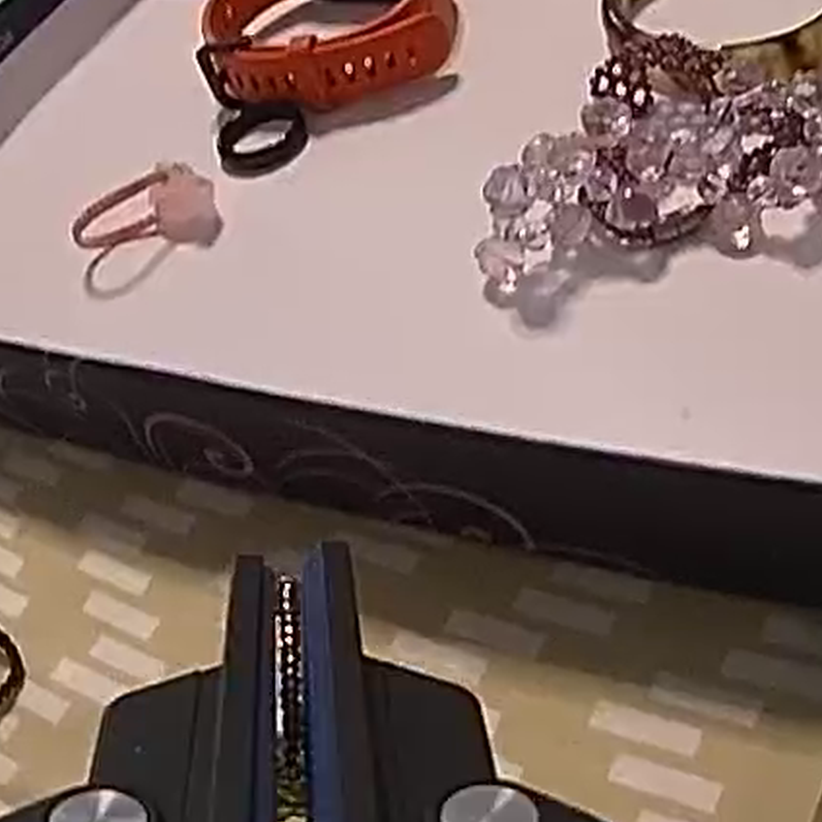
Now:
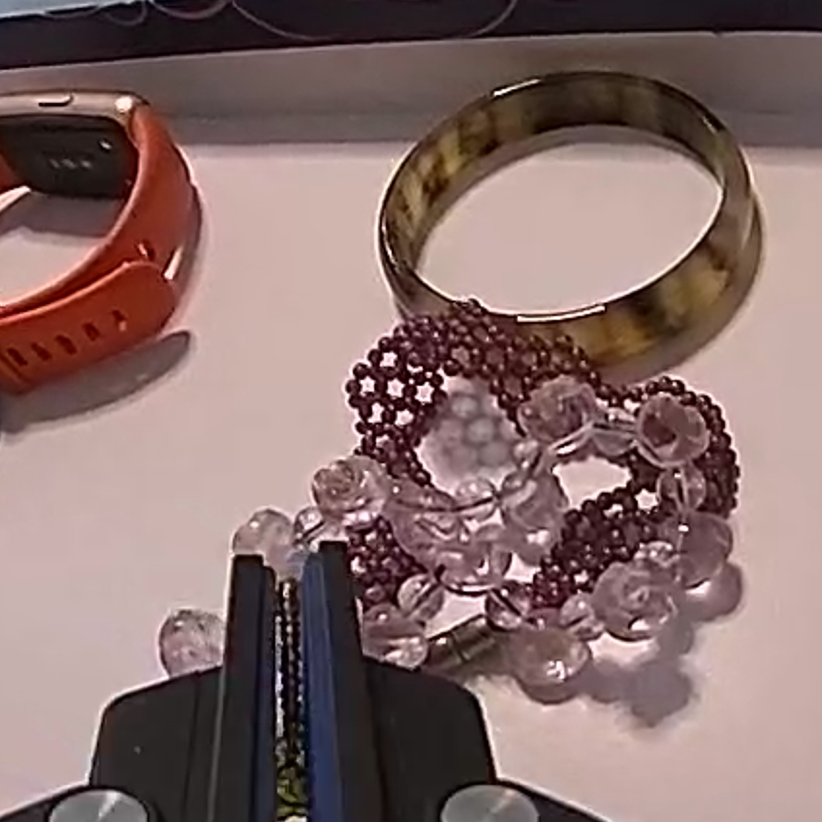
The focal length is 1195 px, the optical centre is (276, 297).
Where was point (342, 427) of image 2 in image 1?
[578, 122]
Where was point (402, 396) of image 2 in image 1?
[625, 94]
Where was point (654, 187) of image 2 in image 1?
out of view
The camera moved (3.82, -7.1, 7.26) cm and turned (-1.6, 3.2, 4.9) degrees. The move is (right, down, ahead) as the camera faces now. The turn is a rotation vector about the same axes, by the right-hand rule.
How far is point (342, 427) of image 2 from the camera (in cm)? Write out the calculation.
Same point in image 1: (578, 122)
Lens distortion: too large to triangulate
Depth: about 18.5 cm
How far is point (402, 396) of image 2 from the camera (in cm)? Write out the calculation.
Same point in image 1: (625, 94)
Lens distortion: too large to triangulate
Depth: about 17.7 cm
